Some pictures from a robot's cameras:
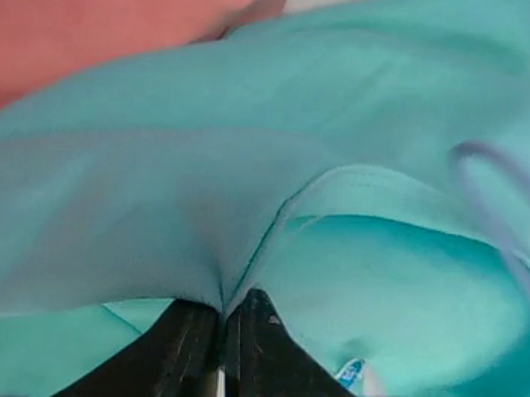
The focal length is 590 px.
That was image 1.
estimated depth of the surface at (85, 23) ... 22.9 cm.
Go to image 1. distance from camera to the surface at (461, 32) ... 28.8 cm.
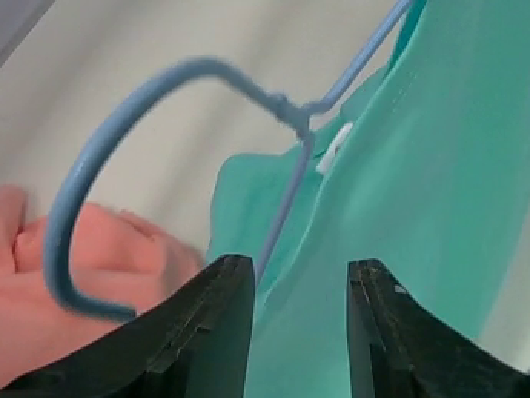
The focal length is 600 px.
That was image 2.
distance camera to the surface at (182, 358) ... 8.8 cm.
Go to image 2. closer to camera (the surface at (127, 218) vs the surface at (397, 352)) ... The surface at (397, 352).
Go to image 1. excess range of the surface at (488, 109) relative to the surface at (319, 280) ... 7.1 cm.
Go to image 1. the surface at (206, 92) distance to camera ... 22.5 cm.
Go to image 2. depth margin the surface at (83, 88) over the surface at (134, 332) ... 54.0 cm.
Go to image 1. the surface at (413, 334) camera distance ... 23.5 cm.
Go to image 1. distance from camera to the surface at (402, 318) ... 23.1 cm.
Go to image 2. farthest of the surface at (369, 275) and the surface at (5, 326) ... The surface at (5, 326).
